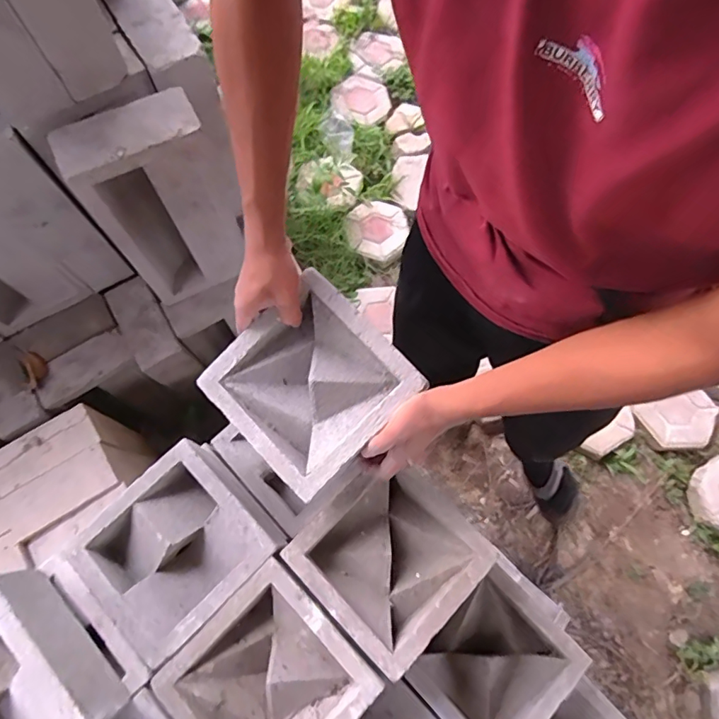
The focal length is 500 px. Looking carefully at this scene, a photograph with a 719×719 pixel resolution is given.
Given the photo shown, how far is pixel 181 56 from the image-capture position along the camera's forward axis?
0.750 m

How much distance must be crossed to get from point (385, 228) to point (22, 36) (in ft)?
3.392

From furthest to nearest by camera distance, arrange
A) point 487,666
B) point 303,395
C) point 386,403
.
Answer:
point 487,666, point 303,395, point 386,403

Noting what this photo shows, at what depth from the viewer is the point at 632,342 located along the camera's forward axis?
402mm

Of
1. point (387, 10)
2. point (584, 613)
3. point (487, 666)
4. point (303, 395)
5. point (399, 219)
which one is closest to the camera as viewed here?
point (303, 395)

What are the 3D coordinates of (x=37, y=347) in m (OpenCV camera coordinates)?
(-0.658, -0.025, 1.016)

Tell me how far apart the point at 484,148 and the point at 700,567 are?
1.380 metres

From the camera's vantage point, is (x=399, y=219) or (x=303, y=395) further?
(x=399, y=219)

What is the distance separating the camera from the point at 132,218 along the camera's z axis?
2.669ft

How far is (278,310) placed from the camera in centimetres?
59.3

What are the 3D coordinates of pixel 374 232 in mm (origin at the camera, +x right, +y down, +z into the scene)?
(46, -382, 1498)

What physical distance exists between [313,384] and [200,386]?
0.459 feet

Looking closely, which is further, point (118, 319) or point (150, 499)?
point (118, 319)

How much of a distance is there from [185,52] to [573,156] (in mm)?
715

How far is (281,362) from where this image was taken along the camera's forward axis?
0.623 metres

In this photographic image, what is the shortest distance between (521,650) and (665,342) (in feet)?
1.818

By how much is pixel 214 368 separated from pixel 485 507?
95.8 cm

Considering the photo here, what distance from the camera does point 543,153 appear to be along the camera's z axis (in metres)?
0.274

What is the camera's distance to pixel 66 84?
68.0 centimetres

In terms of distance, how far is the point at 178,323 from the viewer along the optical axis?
1.024 m

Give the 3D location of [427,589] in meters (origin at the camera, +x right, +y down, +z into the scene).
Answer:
(0.088, 0.298, 0.646)

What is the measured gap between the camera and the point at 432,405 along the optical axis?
544mm

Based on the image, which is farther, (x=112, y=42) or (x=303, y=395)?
(x=112, y=42)
